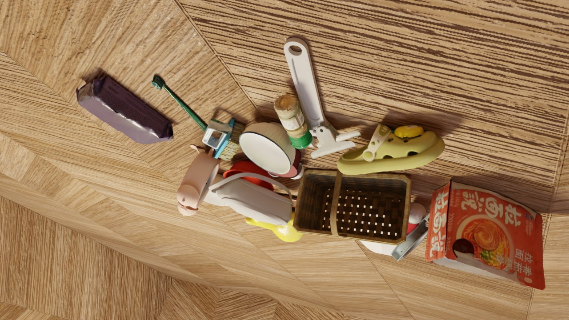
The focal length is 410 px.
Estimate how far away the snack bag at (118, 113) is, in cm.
89.0
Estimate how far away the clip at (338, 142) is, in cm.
74.8
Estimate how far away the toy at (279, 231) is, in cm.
118.2
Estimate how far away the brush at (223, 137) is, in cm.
88.1
